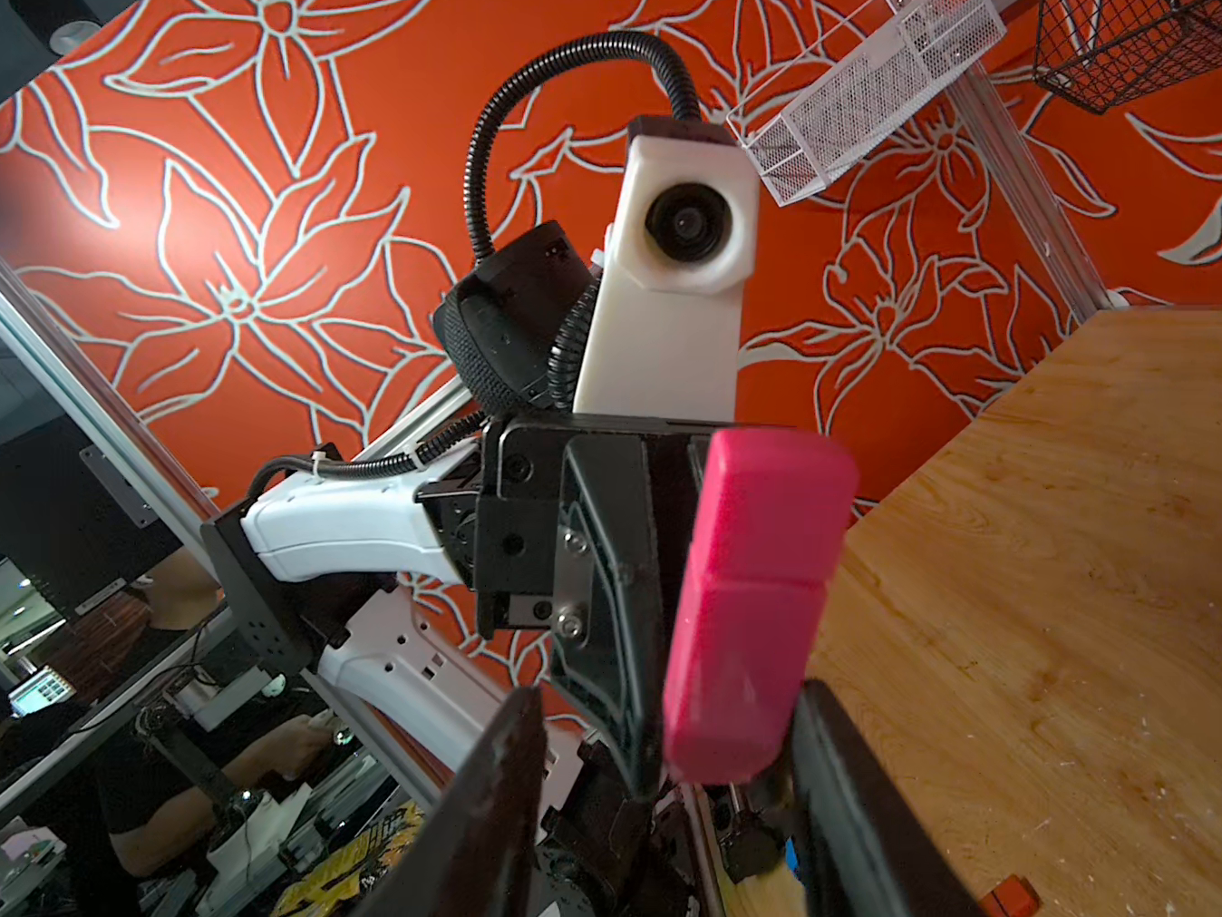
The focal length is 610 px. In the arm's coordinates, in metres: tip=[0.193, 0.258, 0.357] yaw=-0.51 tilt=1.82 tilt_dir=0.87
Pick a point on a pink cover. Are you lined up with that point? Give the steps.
Pink cover: at (781, 478)
Going straight down, the gripper lands at: (674, 717)
Offset right in the picture ~ 0.035 m
Offset up in the picture ~ -0.009 m (as if seen from straight overhead; perspective puts the point's pixel above the landing spot)
Picture right, in the arm's axes = (cos(yaw), sin(yaw)) = (cos(-0.51), sin(-0.51)) = (0.873, -0.488)
Picture up, in the arm's axes = (-sin(yaw), cos(yaw)) = (0.488, 0.873)
Move = offset right * picture right + offset up * picture up = 0.035 * (0.873, -0.488) + (-0.009) * (0.488, 0.873) = (0.026, -0.025) m
Goal = tip + move = (0.193, 0.258) + (0.026, -0.025) = (0.219, 0.233) m
Distance to move = sqrt(0.026**2 + (-0.025)**2) = 0.036 m
Lined up (within 0.02 m)? 0.036 >= 0.02, so no
